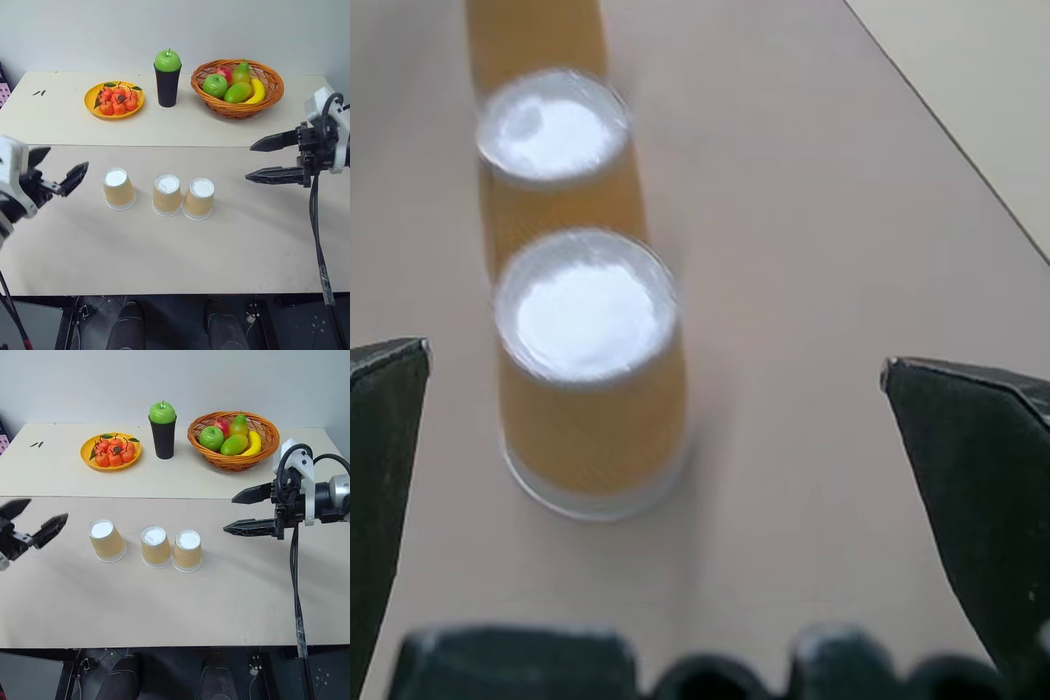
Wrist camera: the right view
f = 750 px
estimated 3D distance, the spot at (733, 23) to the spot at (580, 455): 0.291 metres
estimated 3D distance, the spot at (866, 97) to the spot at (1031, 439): 0.341 metres
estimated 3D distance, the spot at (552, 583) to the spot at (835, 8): 0.343 metres
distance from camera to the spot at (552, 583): 0.246 metres
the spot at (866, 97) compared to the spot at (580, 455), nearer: The spot at (580, 455)
